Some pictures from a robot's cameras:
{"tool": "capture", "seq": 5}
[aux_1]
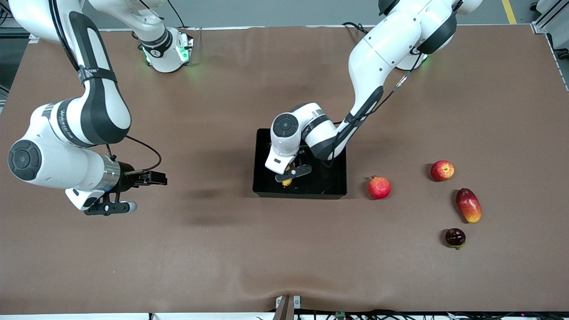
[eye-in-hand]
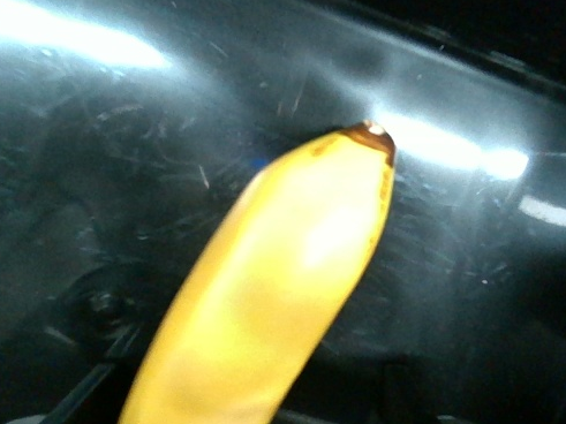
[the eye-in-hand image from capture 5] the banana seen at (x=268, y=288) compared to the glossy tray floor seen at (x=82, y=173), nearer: the banana
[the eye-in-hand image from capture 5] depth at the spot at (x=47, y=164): 12.9 centimetres
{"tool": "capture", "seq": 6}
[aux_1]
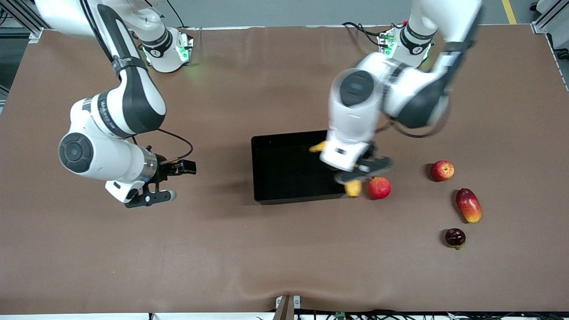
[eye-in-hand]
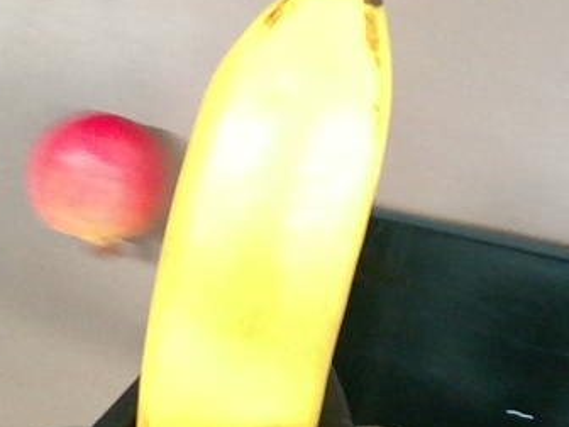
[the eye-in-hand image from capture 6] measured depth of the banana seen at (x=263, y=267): 11.4 centimetres
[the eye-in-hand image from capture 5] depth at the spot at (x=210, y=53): 12.5 centimetres
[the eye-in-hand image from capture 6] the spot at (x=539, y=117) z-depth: 39.8 centimetres
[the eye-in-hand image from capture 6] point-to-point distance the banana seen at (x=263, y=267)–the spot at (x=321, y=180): 1.8 centimetres
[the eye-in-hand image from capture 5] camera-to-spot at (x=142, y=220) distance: 13.1 centimetres
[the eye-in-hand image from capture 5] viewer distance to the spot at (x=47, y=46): 12.4 centimetres
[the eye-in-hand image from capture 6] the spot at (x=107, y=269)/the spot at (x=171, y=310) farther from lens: the spot at (x=107, y=269)
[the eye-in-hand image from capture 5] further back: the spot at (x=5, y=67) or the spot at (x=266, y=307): the spot at (x=5, y=67)
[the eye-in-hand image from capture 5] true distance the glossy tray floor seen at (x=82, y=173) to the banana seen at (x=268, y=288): 6.9 centimetres
